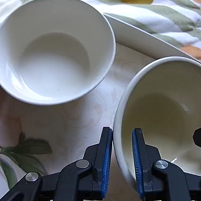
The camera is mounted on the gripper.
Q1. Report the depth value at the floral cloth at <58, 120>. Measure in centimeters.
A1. 16.6 cm.

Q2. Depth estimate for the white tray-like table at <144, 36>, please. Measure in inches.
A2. Maybe 6.9 in.

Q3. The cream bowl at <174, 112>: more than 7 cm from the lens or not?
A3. yep

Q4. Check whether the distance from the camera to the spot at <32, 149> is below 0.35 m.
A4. yep

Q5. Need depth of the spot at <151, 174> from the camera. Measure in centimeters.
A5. I'd estimate 7.1 cm.

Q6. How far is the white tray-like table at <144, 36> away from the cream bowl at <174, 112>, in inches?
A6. Looks like 3.6 in.

